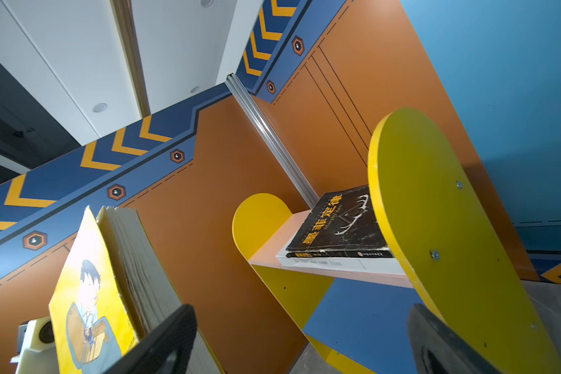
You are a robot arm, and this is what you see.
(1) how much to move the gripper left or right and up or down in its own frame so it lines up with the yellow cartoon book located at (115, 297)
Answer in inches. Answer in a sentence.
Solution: To center the yellow cartoon book located at (115, 297) on the tool axis, the gripper moves 5.6 in to the left and 2.3 in down.
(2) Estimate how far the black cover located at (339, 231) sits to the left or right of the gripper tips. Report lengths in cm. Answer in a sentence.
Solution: The sideways correction needed to align the end effector with the black cover located at (339, 231) is 5.9 cm to the right.
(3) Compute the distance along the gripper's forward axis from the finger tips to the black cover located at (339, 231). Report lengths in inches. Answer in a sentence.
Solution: For the fingertips to be even with the black cover located at (339, 231), the arm must advance 7.8 in.
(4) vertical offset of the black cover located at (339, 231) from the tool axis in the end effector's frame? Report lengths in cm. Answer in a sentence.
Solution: The up/down move of the end effector in its own frame that lines it up with the black cover located at (339, 231) is 10.7 cm down.
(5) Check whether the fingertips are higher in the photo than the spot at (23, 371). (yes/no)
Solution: Yes.
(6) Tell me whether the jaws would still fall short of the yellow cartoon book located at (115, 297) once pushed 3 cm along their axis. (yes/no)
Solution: Yes.
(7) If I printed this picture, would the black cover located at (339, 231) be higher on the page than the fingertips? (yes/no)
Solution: Yes.
